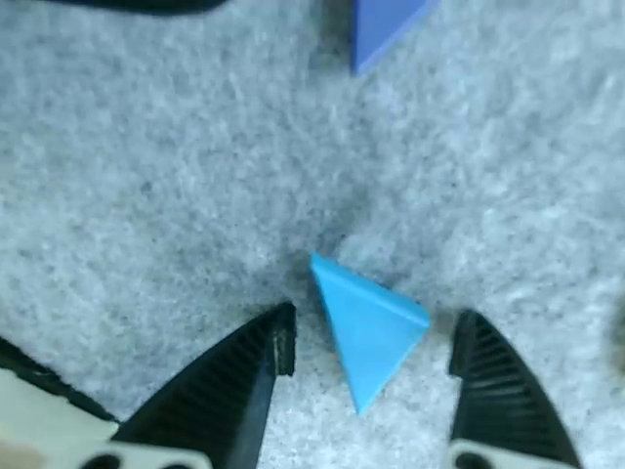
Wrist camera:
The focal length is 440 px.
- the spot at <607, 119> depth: 10 centimeters
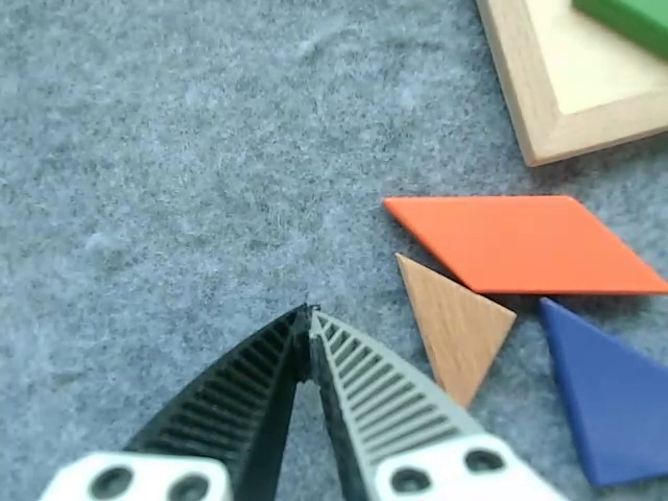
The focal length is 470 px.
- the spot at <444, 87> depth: 13 centimeters
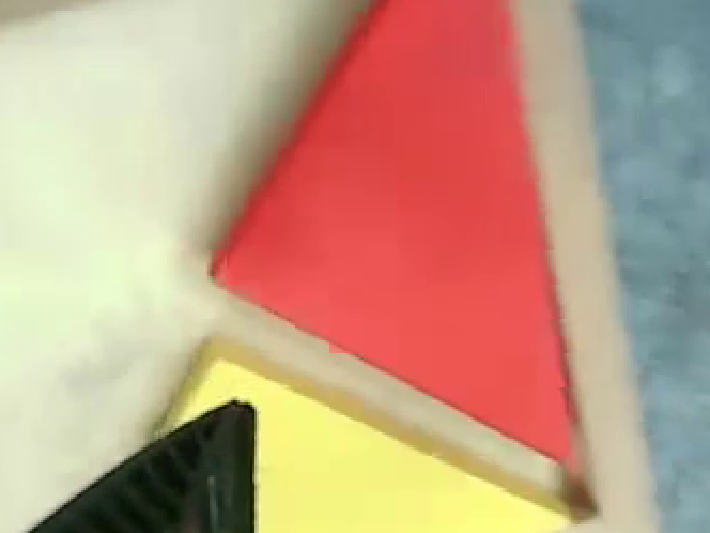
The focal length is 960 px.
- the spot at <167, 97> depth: 14 centimeters
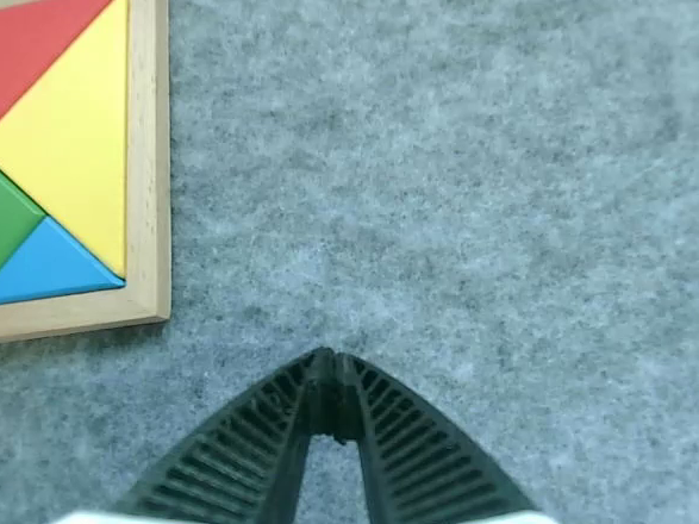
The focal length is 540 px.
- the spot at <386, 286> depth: 15 centimeters
